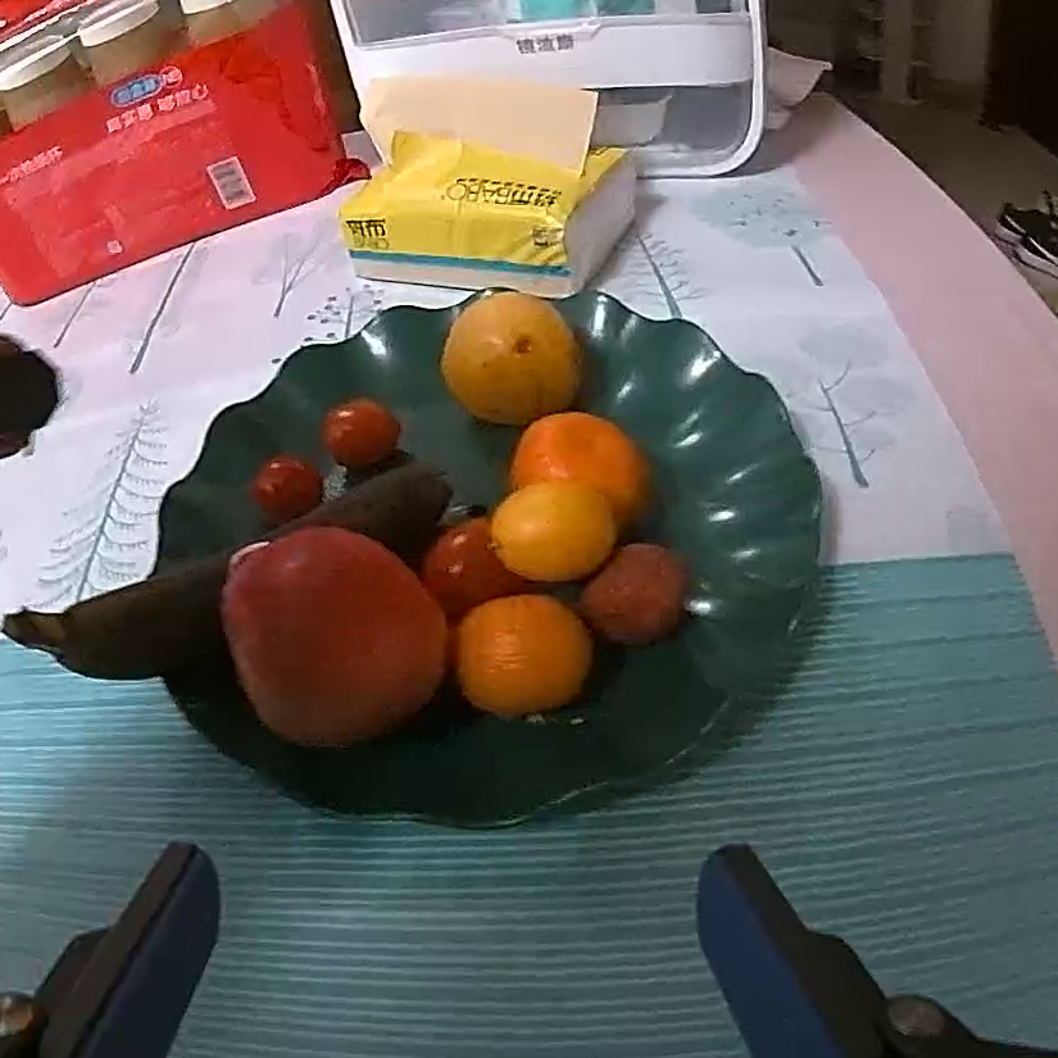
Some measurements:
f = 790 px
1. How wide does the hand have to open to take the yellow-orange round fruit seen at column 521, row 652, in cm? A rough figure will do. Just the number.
4
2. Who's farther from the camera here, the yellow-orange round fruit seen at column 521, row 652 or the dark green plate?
dark green plate
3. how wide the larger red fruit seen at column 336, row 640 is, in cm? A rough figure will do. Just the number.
6
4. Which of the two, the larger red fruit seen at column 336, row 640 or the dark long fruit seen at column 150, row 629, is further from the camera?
dark long fruit
